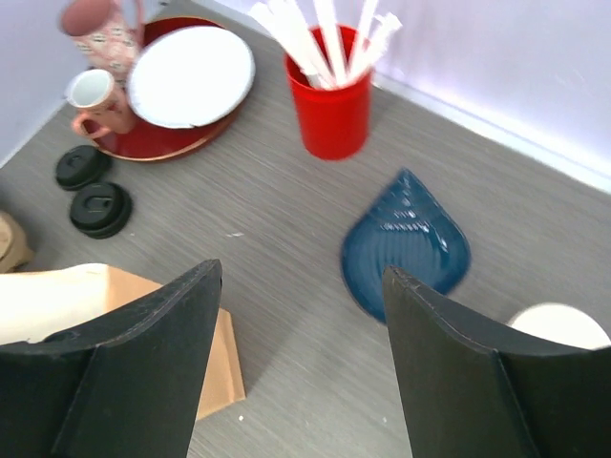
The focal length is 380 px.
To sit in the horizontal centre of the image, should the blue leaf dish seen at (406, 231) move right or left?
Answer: left
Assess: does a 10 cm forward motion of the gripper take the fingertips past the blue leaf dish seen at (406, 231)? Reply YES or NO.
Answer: NO
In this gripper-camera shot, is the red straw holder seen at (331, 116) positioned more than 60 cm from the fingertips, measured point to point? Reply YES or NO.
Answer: NO
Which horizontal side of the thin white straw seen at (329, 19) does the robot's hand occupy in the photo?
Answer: left
